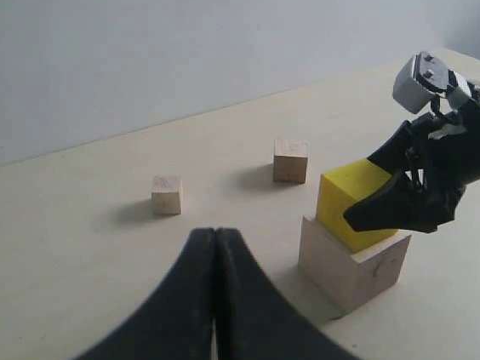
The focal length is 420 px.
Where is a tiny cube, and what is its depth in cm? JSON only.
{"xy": [290, 151], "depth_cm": 62.7}
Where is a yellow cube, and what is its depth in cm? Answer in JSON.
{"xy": [347, 184], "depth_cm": 41.4}
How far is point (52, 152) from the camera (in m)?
0.731
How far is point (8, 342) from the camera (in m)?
0.438
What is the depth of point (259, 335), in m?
0.068
